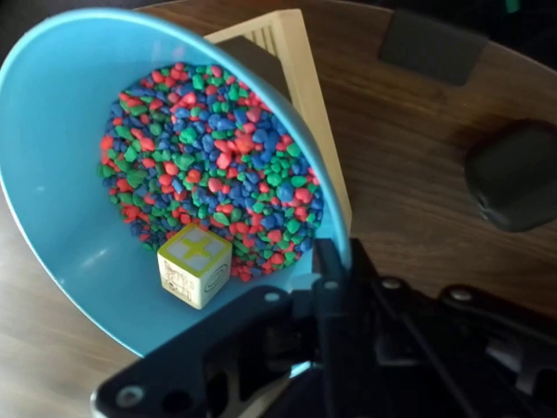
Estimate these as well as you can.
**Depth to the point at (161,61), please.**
19 cm

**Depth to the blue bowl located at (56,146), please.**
21 cm

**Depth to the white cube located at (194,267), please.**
21 cm

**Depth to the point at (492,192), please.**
22 cm

